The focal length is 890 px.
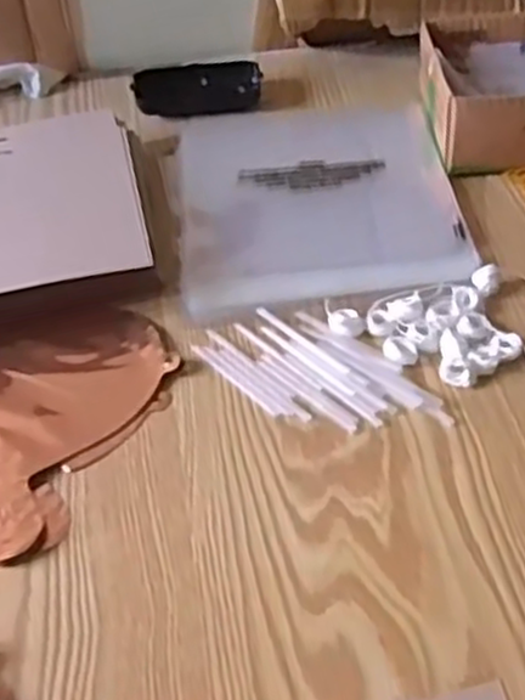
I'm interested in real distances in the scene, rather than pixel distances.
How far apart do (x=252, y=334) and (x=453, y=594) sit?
0.212m

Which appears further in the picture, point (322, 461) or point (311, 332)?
point (311, 332)

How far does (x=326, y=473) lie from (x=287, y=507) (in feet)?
0.103

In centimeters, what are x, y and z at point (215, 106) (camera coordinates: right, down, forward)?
(-4.1, -21.3, 76.6)

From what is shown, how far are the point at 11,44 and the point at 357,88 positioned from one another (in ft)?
1.056

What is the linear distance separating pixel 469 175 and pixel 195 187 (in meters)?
0.217

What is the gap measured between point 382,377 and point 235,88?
1.132 ft

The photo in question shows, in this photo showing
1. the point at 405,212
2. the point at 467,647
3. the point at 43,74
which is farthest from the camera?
the point at 43,74

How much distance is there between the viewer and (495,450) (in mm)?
527

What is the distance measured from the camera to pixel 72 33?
81.2 centimetres

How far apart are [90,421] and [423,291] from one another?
234mm

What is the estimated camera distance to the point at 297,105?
2.542 feet

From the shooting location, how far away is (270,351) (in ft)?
1.912

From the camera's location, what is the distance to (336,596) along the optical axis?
473mm

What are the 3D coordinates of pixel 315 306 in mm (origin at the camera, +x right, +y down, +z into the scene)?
(36, -30, 600)

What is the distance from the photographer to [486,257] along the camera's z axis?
62.8cm

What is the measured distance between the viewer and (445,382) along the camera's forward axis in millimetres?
556

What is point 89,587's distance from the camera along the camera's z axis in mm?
488

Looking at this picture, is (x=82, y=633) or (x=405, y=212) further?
(x=405, y=212)

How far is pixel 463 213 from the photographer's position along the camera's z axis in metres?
0.660

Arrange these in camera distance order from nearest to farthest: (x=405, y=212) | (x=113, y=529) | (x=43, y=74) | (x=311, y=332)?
(x=113, y=529)
(x=311, y=332)
(x=405, y=212)
(x=43, y=74)

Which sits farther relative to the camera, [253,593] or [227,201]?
[227,201]

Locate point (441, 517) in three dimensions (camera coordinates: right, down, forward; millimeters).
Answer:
(99, 92, 499)
